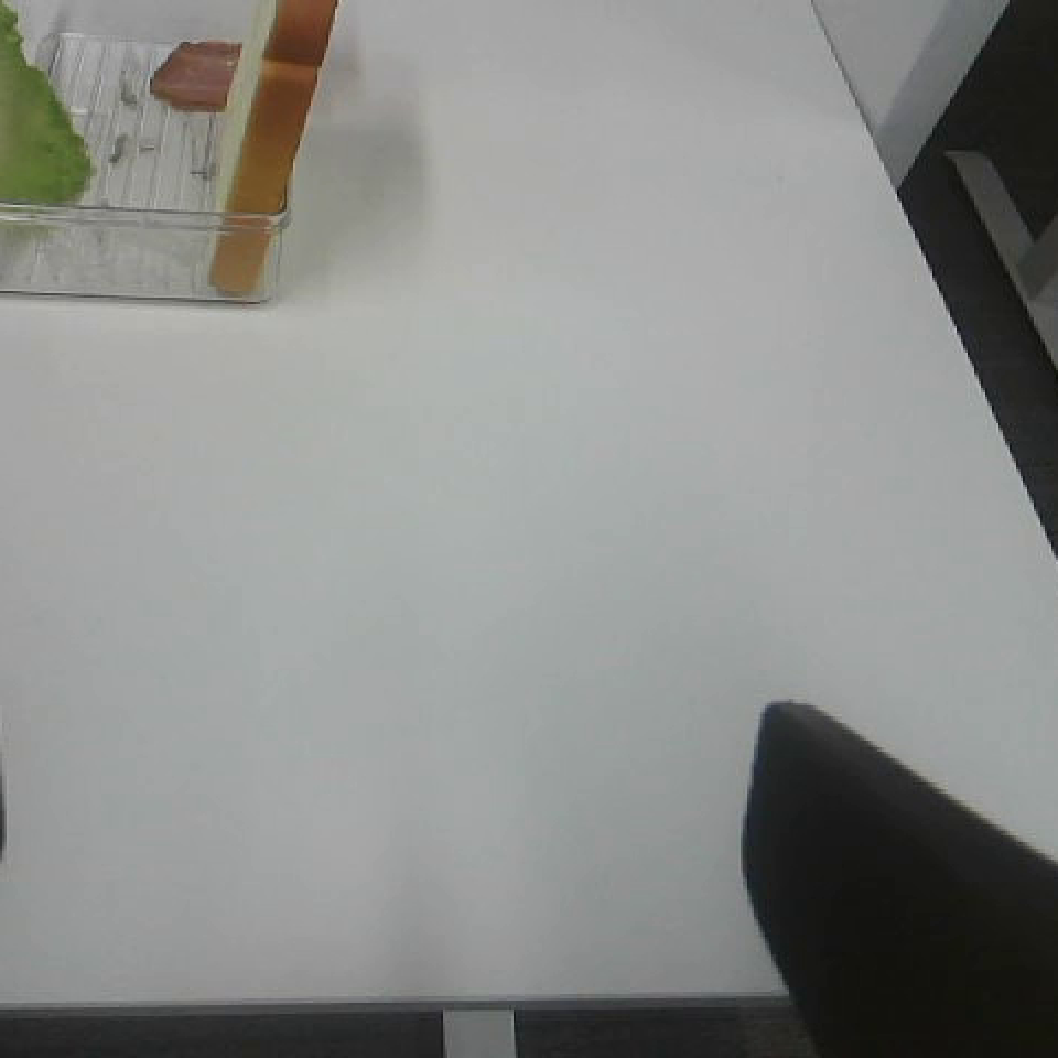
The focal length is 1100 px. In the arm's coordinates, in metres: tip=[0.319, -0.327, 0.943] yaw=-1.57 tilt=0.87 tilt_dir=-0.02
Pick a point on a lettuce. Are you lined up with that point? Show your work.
Lettuce: at (1, 98)
Going straight down, the gripper lands at: (343, 977)
Offset right in the image ≈ -0.145 m
Offset up in the image ≈ 0.333 m
Image right, in the arm's axes = (cos(yaw), sin(yaw)) = (cos(-1.57), sin(-1.57)) = (0.001, -1.000)
Image up, in the arm's axes = (-sin(yaw), cos(yaw)) = (1.000, 0.001)
Move = offset right × image right + offset up × image up = -0.145 × (0.001, -1.000) + 0.333 × (1.000, 0.001) = (0.333, 0.145) m
New position = tip + move = (0.319, -0.327) + (0.333, 0.145) = (0.652, -0.182) m
Distance to move = √(0.333² + 0.145²) = 0.363 m
Lined up (within 0.02 m)? 0.363 ≥ 0.02, so no
